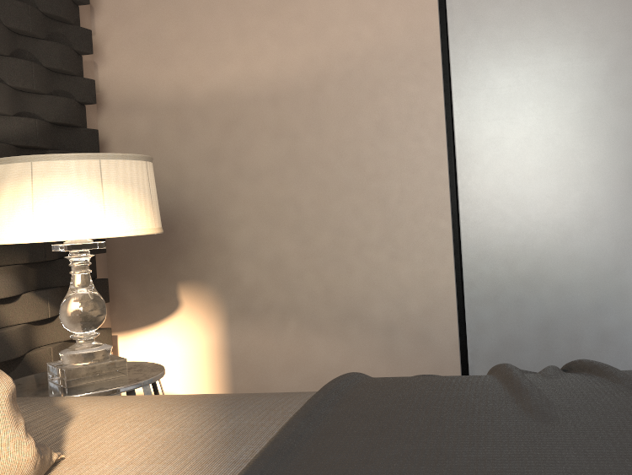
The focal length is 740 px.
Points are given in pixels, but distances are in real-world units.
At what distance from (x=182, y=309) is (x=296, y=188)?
0.71 meters

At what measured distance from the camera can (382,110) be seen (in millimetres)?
2977

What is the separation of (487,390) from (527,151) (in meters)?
1.97

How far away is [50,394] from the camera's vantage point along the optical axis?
6.89ft

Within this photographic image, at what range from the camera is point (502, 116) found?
9.52ft

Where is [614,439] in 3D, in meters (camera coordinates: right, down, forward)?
(0.34, 0.23, 0.83)

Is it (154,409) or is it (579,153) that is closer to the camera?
(154,409)

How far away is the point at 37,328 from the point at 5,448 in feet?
6.75

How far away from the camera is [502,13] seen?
2.88m

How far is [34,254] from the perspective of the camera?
2713mm

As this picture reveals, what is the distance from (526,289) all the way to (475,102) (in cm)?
78

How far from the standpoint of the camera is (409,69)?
294cm

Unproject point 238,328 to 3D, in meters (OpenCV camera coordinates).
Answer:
(-0.31, 0.38, 3.19)

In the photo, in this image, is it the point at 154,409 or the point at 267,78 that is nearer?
the point at 154,409

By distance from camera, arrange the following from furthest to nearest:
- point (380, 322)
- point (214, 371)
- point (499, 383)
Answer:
point (214, 371), point (380, 322), point (499, 383)

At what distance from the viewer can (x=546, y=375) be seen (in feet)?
3.98

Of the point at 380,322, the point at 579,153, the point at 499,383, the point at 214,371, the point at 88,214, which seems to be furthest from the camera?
the point at 214,371

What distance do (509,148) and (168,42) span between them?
1492mm

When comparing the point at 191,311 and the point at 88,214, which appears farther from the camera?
the point at 191,311

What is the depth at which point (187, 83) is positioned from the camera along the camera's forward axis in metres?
3.19

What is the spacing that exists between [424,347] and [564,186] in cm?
86

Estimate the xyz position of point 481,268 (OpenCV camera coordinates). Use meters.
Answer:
(0.67, 0.13, 2.96)

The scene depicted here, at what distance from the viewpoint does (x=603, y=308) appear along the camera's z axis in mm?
2832
